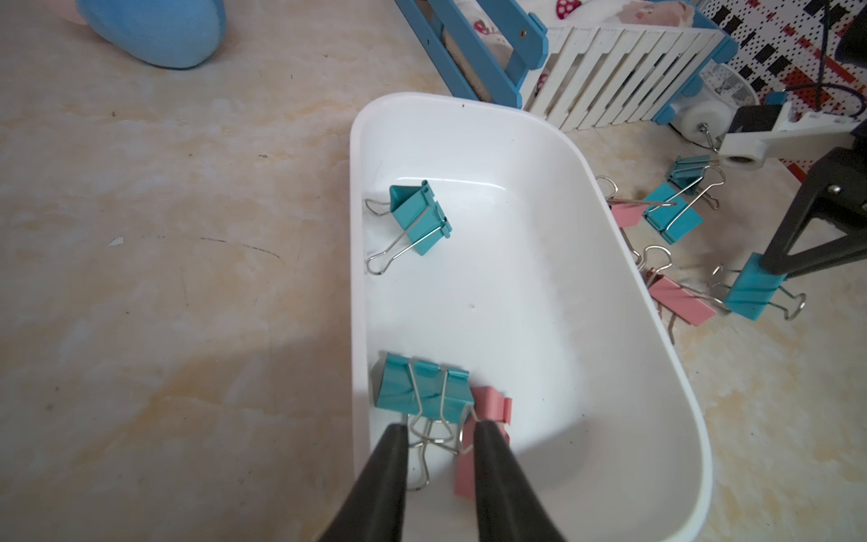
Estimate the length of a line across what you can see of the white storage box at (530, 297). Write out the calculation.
Actual span ≈ 22.8 cm
Edges: (529, 115), (532, 483)
Span in the image = √((532 - 529)² + (483 - 115)²) = 368 px
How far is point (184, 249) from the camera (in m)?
0.185
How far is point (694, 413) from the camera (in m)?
0.146
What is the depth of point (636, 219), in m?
0.295
